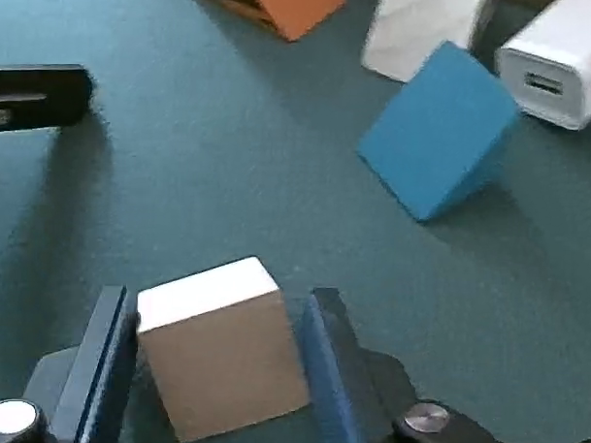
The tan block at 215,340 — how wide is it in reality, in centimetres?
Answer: Around 2.8 cm.
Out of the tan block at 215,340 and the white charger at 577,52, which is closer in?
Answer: The tan block.
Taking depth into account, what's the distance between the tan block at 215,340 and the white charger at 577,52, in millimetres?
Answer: Around 119 mm.
